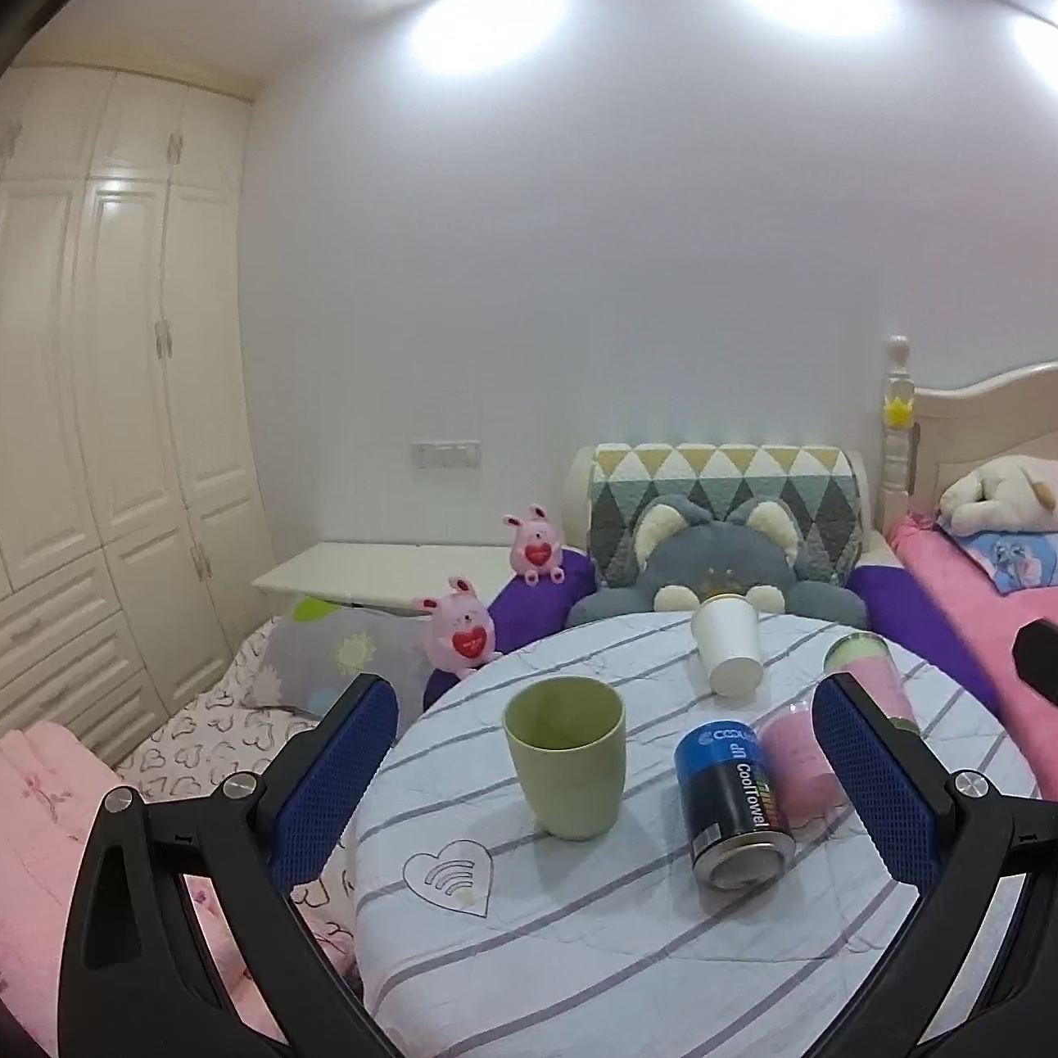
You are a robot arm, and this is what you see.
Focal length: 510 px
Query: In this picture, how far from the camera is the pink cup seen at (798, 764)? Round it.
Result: In camera coordinates, the pink cup seen at (798, 764) has a depth of 31 cm.
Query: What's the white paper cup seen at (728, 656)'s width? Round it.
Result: The physical width of the white paper cup seen at (728, 656) comes out to 6 cm.
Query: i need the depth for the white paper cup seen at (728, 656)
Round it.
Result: The distance between the lens and the white paper cup seen at (728, 656) is 44 cm.
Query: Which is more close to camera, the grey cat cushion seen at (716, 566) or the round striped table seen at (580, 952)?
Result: Looking at the grey cat cushion seen at (716, 566) and the round striped table seen at (580, 952), what sits nearer the lens is the round striped table.
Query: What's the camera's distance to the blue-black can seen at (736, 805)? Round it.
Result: From where the picture was taken, the blue-black can seen at (736, 805) is about 27 cm away.
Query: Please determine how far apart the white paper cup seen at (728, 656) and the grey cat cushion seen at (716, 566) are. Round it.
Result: Going straight from the white paper cup seen at (728, 656) to the grey cat cushion seen at (716, 566) covers 61 cm.
